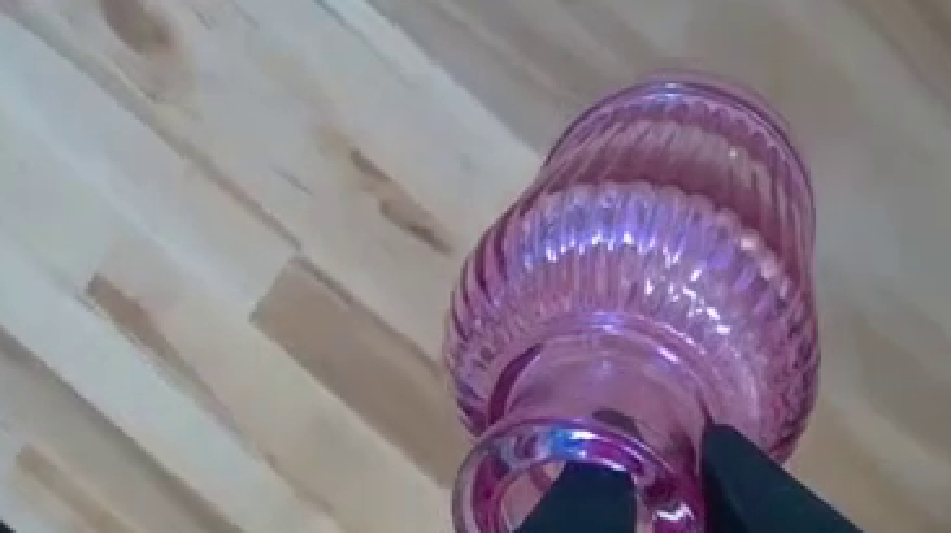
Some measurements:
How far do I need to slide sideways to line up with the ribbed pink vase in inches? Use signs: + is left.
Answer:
0.1
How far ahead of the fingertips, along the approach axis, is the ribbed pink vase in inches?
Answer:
0.7
